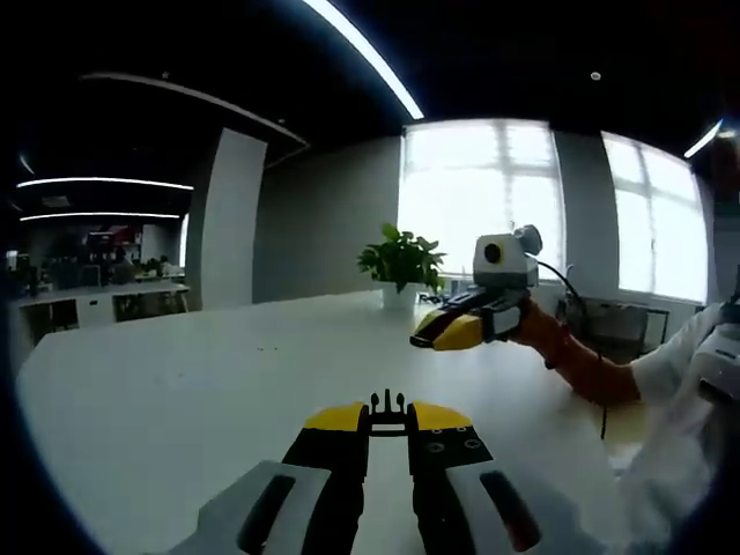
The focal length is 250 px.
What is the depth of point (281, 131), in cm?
239.8
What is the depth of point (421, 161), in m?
2.452
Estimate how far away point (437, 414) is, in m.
0.090
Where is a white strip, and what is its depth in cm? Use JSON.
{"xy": [394, 86], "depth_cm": 159.0}
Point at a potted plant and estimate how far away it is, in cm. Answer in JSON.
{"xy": [405, 263], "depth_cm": 95.4}
